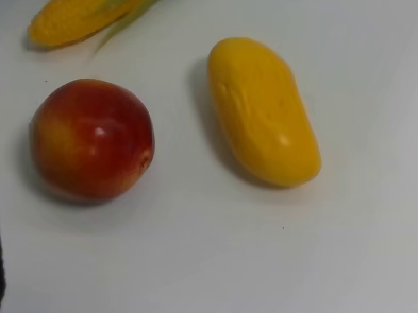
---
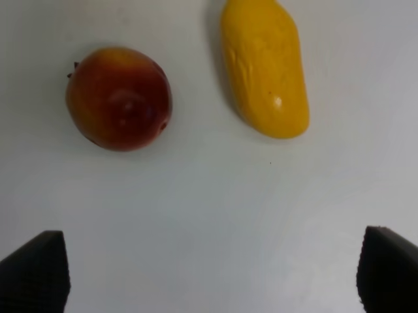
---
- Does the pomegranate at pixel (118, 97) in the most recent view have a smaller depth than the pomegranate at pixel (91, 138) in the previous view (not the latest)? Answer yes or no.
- Yes
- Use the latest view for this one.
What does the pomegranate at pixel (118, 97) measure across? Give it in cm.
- 7.8 cm
